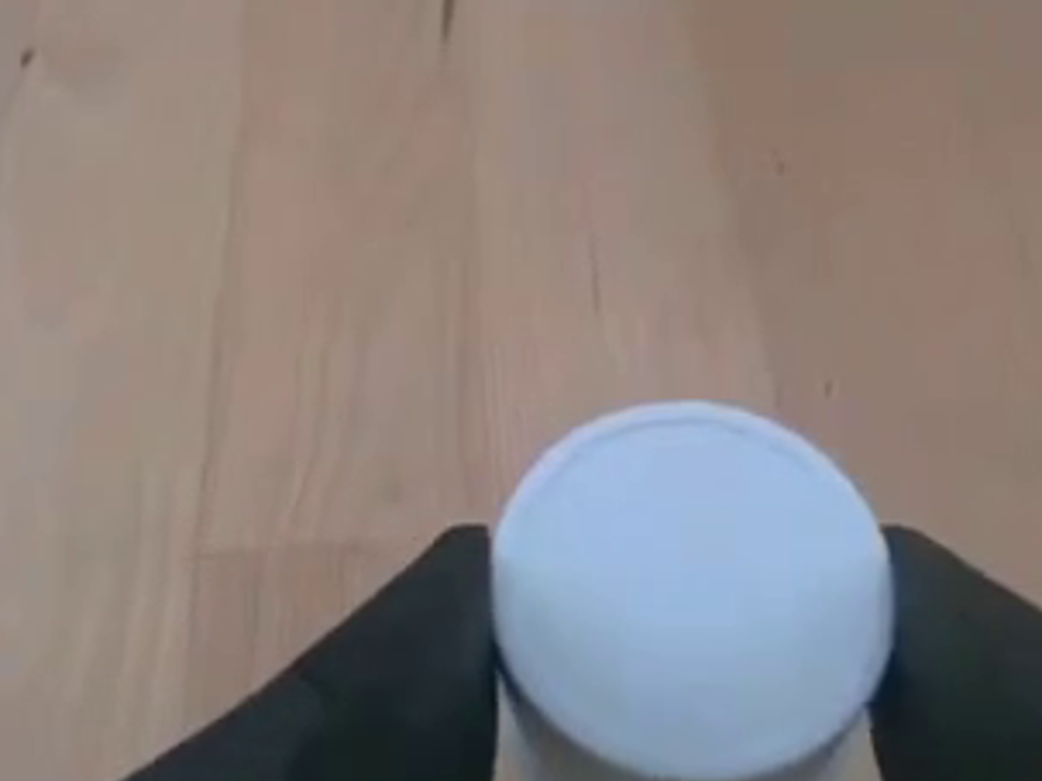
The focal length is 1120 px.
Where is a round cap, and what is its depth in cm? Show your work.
Location: (689, 538)
Edges: (691, 404), (691, 779)
Size in the image = 779 - 404 = 375 px
True size: about 3.4 cm
Distance from the camera = focal length * true size / size in the image = 1120 * 3.4 / 375 = 10.2 cm
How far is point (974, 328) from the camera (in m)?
0.191
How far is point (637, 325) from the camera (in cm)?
19.2
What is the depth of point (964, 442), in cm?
18.0
